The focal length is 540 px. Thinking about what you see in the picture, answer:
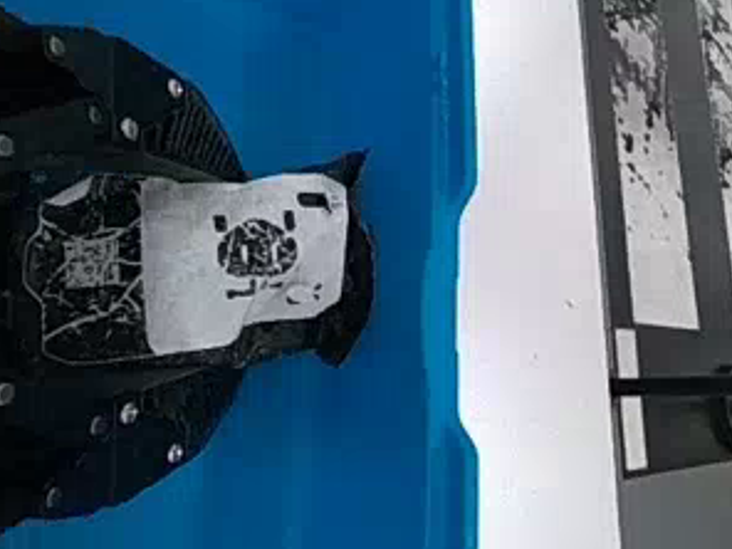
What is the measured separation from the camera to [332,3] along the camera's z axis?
235mm

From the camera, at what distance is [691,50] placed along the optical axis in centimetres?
213.6

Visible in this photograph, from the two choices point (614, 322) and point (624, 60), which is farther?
point (624, 60)

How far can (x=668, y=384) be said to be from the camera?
1285 millimetres

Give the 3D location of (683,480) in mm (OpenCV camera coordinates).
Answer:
(979, 640, 1567)

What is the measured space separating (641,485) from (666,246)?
810mm

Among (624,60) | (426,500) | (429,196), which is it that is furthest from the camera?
(624,60)

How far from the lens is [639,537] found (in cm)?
142.0

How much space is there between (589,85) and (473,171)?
1.763 m

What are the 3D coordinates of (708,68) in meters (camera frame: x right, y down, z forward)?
(1.503, -0.910, 2.195)

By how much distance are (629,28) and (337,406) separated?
2189 mm

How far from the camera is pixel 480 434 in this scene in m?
0.266

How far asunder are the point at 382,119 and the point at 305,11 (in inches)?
2.77

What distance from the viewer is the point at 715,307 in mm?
1873

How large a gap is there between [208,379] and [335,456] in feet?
0.193

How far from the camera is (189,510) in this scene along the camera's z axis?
19.8 cm

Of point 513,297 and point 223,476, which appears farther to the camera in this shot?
point 513,297

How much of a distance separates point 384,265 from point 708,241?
217.2 cm

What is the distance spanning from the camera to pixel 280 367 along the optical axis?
0.218 meters

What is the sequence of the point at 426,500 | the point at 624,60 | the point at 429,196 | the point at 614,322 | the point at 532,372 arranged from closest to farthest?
1. the point at 426,500
2. the point at 429,196
3. the point at 532,372
4. the point at 614,322
5. the point at 624,60

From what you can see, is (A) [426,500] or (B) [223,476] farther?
(B) [223,476]

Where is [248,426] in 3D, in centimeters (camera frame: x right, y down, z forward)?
(-4.4, 5.8, 21.1)

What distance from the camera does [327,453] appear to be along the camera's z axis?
20.0 cm
